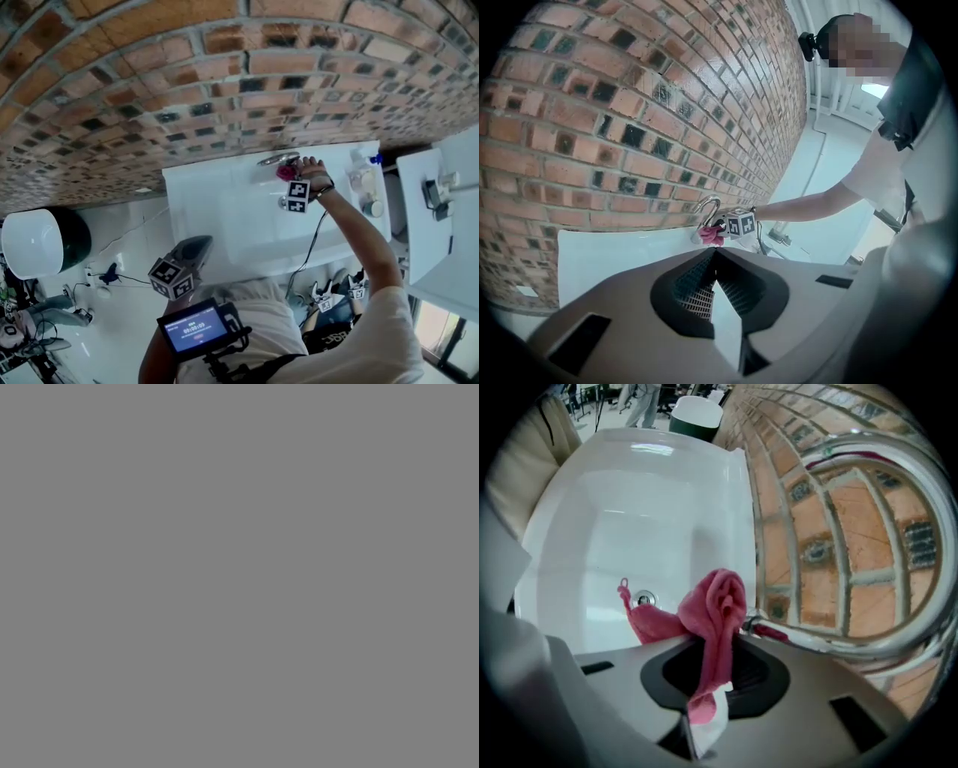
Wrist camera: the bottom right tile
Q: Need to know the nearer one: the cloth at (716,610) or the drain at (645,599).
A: the cloth
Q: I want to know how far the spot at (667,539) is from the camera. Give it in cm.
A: 20.7 cm
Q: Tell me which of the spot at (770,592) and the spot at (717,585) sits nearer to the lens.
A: the spot at (717,585)
